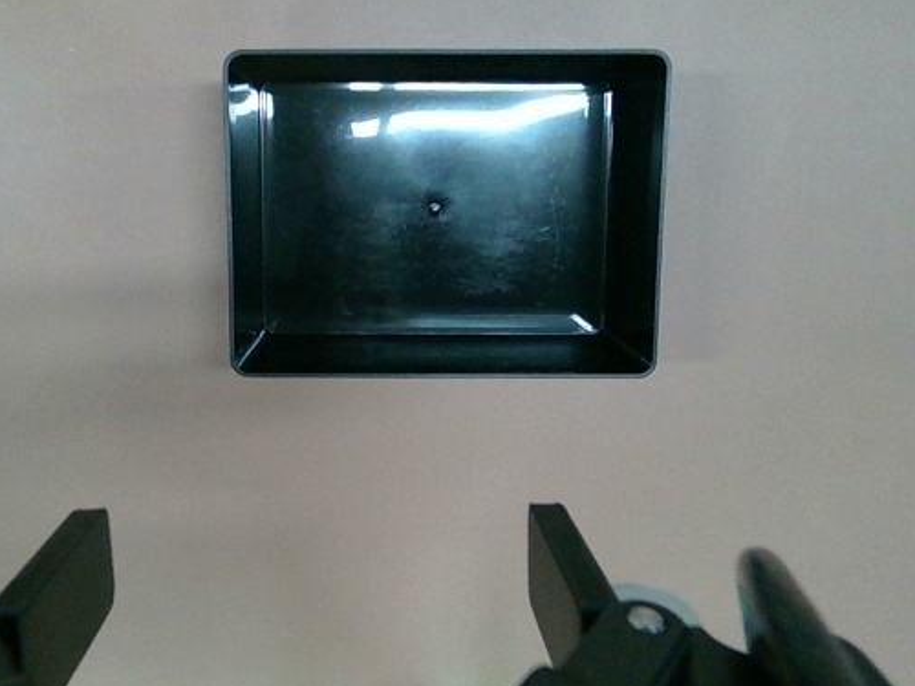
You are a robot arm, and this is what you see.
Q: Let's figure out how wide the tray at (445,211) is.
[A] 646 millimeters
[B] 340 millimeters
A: [B]
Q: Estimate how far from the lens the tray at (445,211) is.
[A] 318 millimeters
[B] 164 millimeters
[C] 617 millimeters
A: [C]
